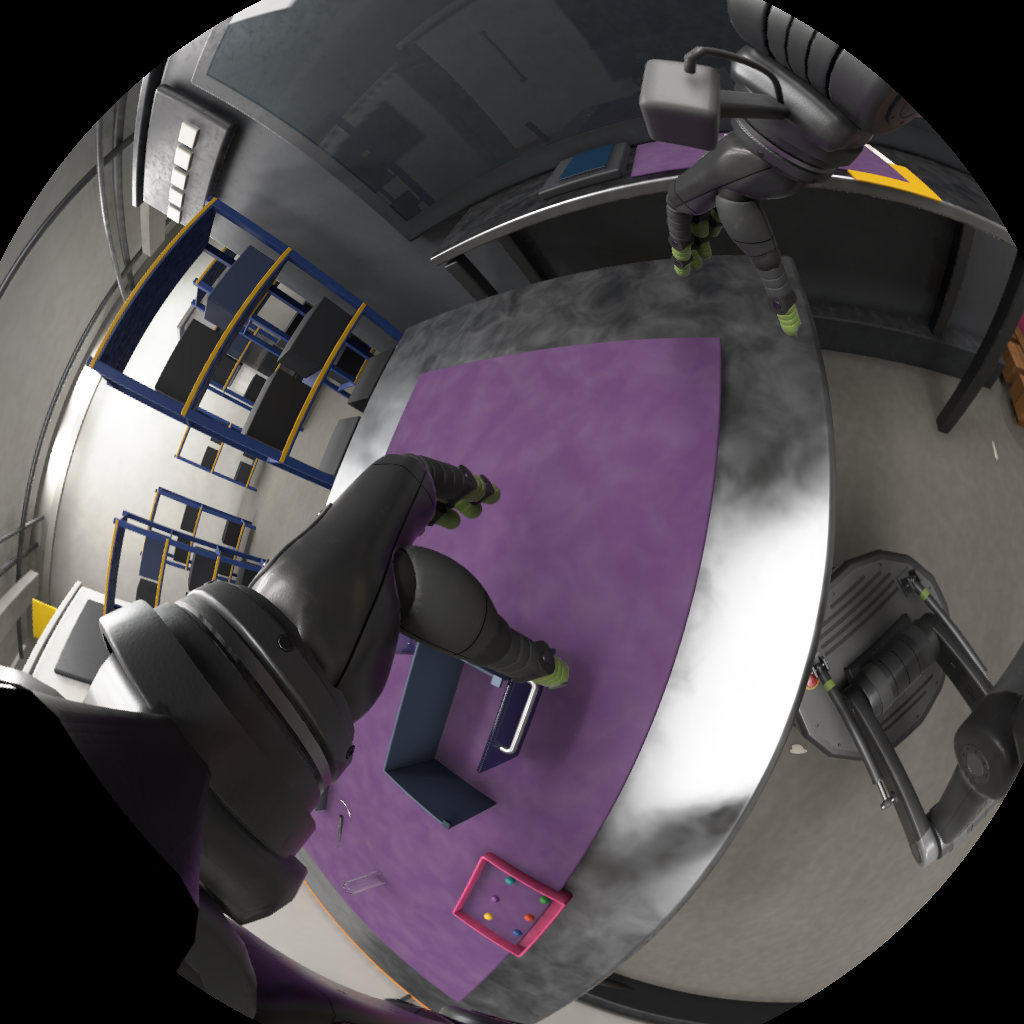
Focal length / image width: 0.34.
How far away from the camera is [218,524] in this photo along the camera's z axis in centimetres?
462.1

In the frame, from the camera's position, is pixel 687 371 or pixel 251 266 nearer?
pixel 687 371

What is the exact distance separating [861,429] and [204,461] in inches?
252.20

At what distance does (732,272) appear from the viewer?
31.7 cm

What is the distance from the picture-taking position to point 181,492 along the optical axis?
3.970m

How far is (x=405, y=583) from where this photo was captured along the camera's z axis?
93 mm

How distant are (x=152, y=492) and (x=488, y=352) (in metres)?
6.718

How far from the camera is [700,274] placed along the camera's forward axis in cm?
34.5

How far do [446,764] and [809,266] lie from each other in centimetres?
161.4

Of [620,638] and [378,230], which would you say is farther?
[378,230]

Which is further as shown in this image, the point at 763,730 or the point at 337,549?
the point at 763,730

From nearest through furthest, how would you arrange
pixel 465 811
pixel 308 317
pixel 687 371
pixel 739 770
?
pixel 739 770, pixel 465 811, pixel 687 371, pixel 308 317

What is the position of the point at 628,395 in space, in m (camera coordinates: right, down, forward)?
(0.127, -0.127, 0.346)

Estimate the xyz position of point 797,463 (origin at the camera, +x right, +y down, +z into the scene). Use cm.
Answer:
(25.8, -4.4, 23.4)

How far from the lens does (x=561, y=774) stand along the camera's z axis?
254 millimetres

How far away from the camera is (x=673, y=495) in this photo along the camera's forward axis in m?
0.288

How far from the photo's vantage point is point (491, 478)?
16.39 inches

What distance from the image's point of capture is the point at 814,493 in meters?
0.218

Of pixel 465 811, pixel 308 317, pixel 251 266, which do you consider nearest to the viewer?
pixel 465 811

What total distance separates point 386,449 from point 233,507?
6.445m

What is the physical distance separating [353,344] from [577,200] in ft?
6.085

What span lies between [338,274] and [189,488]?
5.420m

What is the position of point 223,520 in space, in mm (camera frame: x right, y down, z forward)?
(-5238, 154, 4697)
